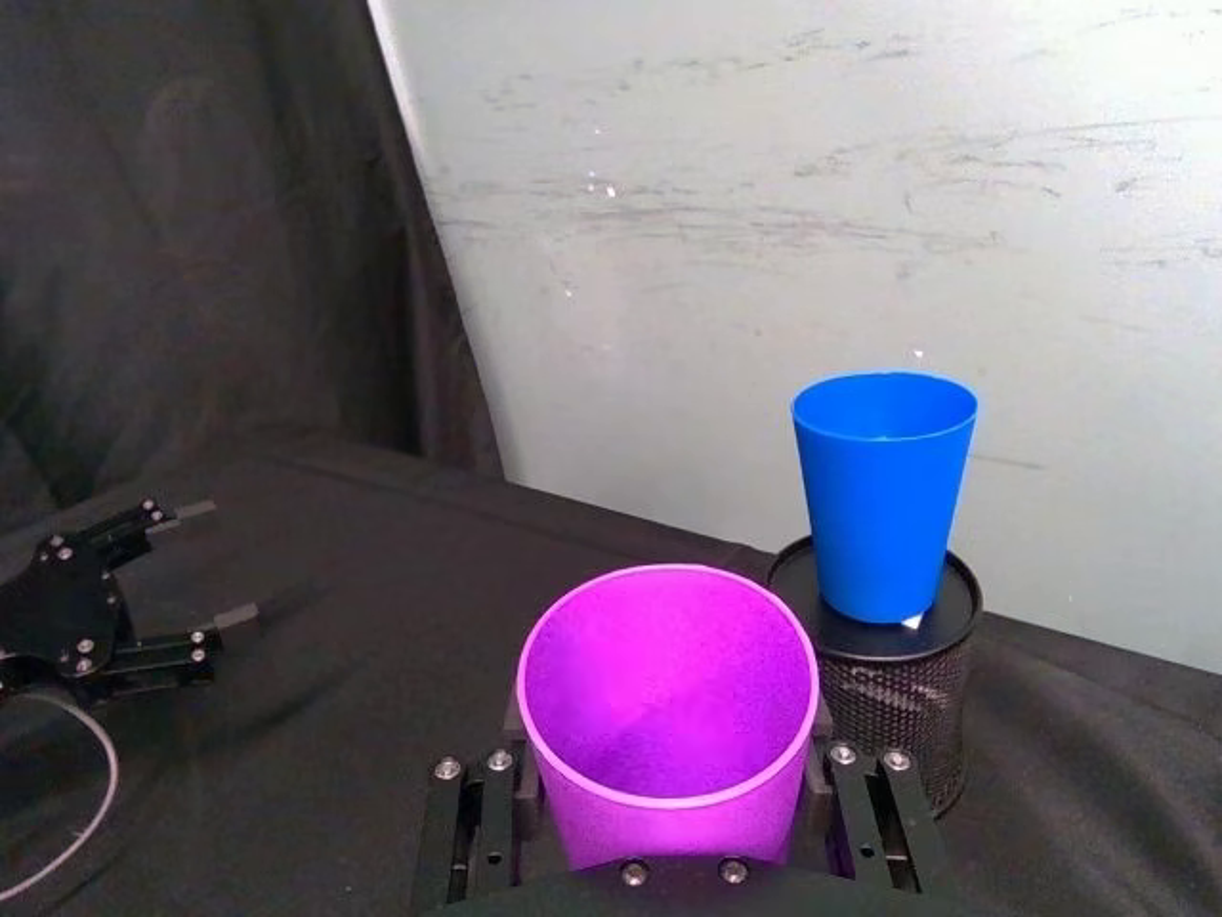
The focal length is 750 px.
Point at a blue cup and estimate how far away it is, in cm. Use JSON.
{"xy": [860, 488], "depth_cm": 25.1}
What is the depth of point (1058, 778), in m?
0.317
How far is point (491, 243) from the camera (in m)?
0.915
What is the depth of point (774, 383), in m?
0.747
